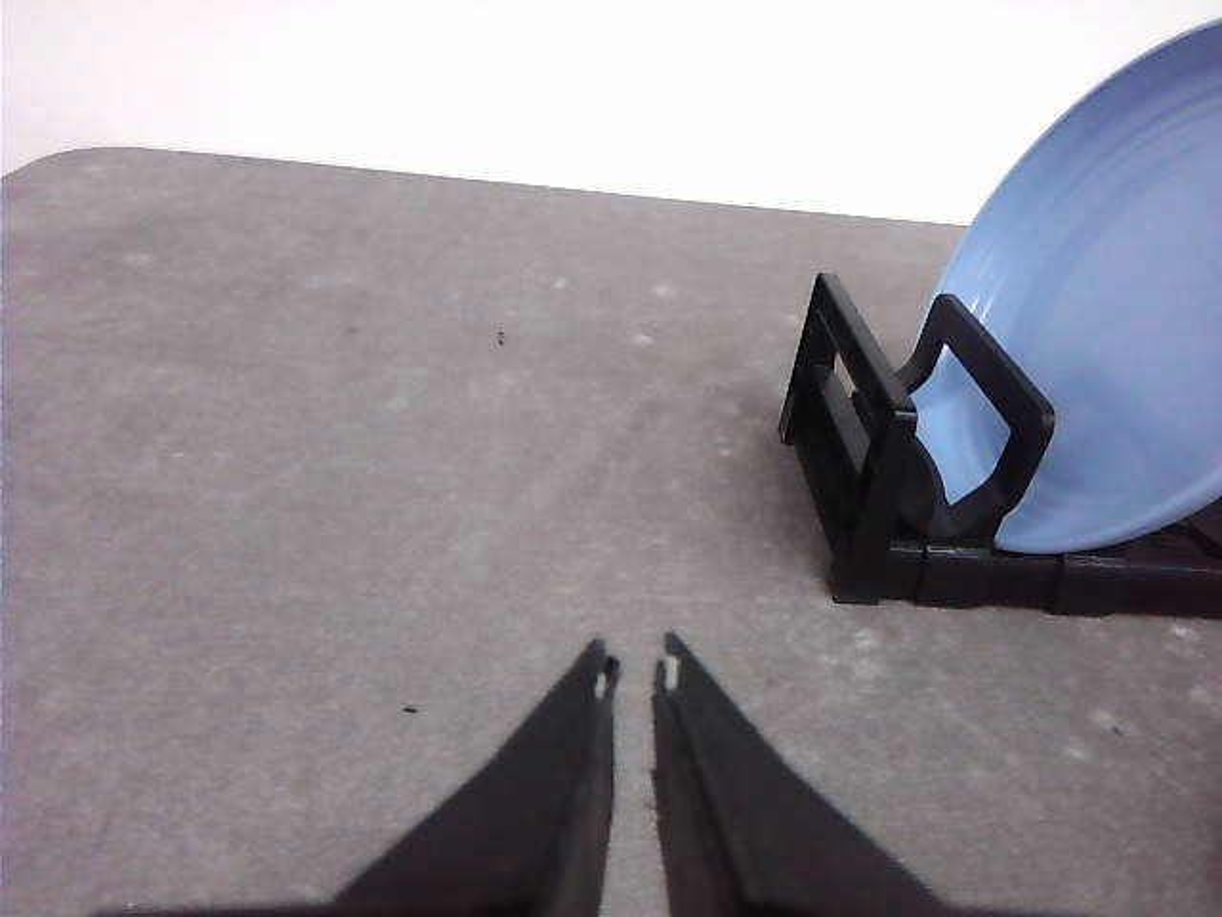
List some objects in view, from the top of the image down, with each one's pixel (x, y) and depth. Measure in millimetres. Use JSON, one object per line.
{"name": "light blue plate", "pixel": [1096, 262], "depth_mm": 357}
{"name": "black dish rack", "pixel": [848, 417], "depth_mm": 344}

